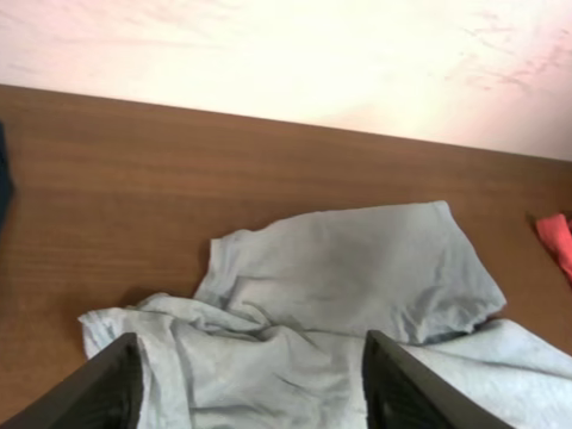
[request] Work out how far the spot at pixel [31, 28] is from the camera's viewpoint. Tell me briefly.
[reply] Around 385 mm.
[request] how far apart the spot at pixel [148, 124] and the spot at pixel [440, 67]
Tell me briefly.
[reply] Best guess: 405 mm.
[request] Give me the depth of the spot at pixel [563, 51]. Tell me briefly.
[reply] The depth is 579 mm.
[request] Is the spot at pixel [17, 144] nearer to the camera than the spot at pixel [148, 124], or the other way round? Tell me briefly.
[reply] That's the spot at pixel [17, 144].
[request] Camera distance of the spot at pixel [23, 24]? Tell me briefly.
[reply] 381 mm or so.
